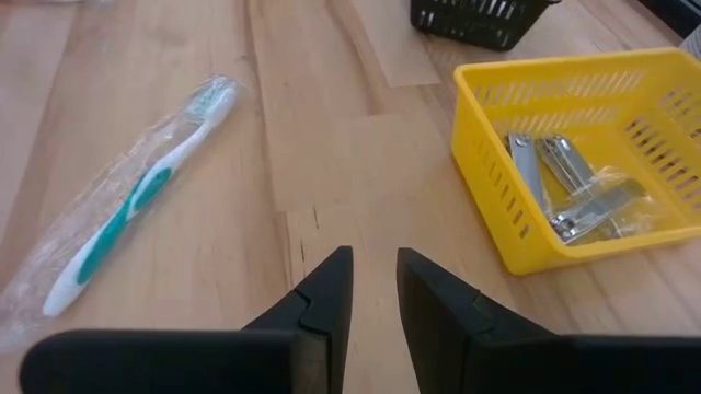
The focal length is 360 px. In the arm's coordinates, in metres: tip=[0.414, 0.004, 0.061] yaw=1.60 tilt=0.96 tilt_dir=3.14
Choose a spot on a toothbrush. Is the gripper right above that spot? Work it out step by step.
Toothbrush: pixel (144, 197)
Spot straight below the gripper: (362, 323)
Offset right in the image ≈ -0.117 m
Offset up in the image ≈ 0.060 m
Image right, in the arm's axes = (cos(yaw), sin(yaw)) = (cos(1.60), sin(1.60)) = (-0.029, 1.000)
Image up, in the arm's axes = (-sin(yaw), cos(yaw)) = (-1.000, -0.029)
Move = offset right * image right + offset up * image up = -0.117 * (-0.029, 1.000) + 0.060 * (-1.000, -0.029) = (-0.057, -0.119) m
Goal = tip + move = (0.414, 0.004) + (-0.057, -0.119) = (0.357, -0.115) m
Length of the move = sqrt((-0.057)^2 + (-0.119)^2) = 0.132 m
Lined up (within 0.02 m)? 0.132 >= 0.02, so no
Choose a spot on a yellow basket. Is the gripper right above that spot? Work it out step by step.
Yellow basket: pixel (657, 100)
Spot straight below the gripper: (362, 323)
Offset right in the image ≈ 0.189 m
Offset up in the image ≈ 0.133 m
Image right, in the arm's axes = (cos(yaw), sin(yaw)) = (cos(1.60), sin(1.60)) = (-0.029, 1.000)
Image up, in the arm's axes = (-sin(yaw), cos(yaw)) = (-1.000, -0.029)
Move = offset right * image right + offset up * image up = 0.189 * (-0.029, 1.000) + 0.133 * (-1.000, -0.029) = (-0.138, 0.185) m
Goal = tip + move = (0.414, 0.004) + (-0.138, 0.185) = (0.276, 0.189) m
Length of the move = sqrt((-0.138)^2 + 0.185^2) = 0.231 m
Lined up (within 0.02 m)? 0.231 >= 0.02, so no
